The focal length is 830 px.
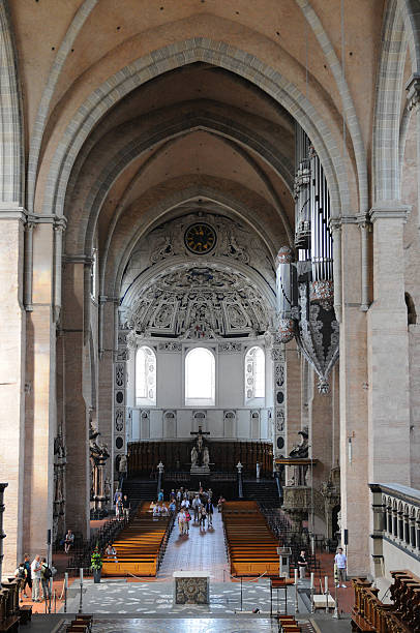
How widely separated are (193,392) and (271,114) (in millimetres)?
24686

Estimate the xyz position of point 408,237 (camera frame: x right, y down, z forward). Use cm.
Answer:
(553, -221, 2319)

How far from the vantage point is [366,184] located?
23.2m

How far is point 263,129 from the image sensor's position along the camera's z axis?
3322cm

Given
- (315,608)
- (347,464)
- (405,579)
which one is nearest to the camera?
(405,579)

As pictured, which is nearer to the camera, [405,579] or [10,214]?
[405,579]

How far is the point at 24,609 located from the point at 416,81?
12.4 metres

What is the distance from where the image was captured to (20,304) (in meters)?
23.2

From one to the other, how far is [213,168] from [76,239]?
36.0 feet

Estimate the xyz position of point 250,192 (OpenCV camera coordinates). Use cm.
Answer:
(196, -592, 3978)

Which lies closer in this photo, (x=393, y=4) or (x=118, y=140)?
(x=393, y=4)

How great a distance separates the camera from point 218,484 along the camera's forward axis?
45.8 meters

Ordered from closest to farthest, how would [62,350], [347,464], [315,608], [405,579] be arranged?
1. [405,579]
2. [315,608]
3. [347,464]
4. [62,350]

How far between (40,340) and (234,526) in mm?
11782

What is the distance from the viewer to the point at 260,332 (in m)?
50.0

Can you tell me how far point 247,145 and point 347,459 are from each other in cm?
1542

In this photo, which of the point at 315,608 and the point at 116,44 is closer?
the point at 315,608

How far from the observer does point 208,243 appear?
44.8m

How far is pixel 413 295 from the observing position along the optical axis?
22984 mm

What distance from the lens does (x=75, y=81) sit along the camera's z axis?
24.7m

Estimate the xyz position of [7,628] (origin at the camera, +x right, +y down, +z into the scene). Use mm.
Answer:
(-3420, 5274, 14055)

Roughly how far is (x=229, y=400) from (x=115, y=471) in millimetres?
11467

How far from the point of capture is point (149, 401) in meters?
51.8
